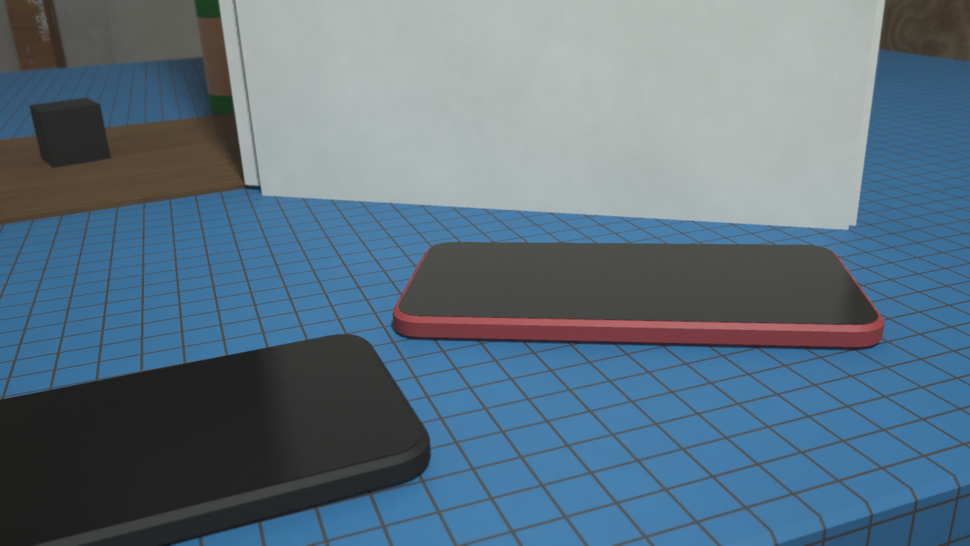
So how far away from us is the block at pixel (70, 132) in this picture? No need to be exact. 51 centimeters
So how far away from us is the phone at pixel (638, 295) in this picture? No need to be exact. 28 centimeters
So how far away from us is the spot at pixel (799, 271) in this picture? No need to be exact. 30 centimeters
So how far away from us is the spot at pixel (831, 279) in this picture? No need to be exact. 29 centimeters
